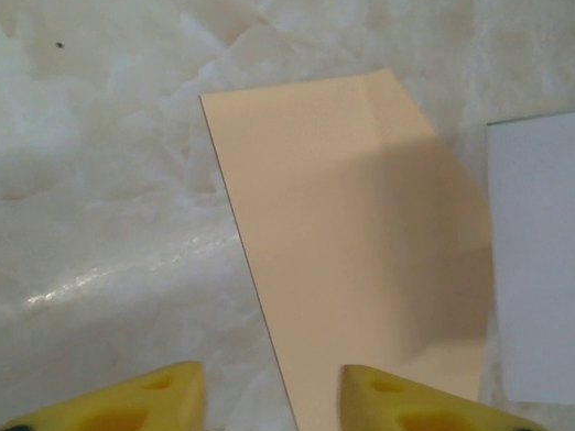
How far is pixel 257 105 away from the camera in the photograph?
0.224 meters

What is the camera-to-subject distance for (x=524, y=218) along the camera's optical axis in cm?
18.7

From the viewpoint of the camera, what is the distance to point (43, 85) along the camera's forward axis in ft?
0.555

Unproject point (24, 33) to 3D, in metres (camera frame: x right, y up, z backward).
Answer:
(-0.104, 0.072, -0.167)

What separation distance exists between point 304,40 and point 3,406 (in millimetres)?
224

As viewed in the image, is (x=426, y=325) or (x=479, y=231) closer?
(x=426, y=325)

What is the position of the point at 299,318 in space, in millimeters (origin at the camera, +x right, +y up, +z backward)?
(6, -53, -224)

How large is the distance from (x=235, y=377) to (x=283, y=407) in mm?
33

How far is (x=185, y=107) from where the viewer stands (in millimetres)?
202

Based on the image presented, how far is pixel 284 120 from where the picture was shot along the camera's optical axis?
0.764ft

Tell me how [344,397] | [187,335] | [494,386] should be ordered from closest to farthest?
[344,397] → [187,335] → [494,386]

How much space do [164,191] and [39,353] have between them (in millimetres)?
82

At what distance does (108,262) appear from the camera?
6.91 inches

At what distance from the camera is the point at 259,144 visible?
0.729 ft

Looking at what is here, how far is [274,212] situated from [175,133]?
2.47 inches

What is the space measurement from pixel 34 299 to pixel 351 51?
217 millimetres

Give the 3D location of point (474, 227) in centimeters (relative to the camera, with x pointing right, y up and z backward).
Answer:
(13.3, -0.8, -31.4)

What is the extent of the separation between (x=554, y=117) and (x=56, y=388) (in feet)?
0.728

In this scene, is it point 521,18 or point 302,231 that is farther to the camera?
point 521,18

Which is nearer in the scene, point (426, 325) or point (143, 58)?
point (143, 58)

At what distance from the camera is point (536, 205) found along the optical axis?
0.184 meters

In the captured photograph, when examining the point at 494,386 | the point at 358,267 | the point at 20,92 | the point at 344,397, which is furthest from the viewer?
the point at 494,386

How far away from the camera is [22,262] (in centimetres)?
15.8
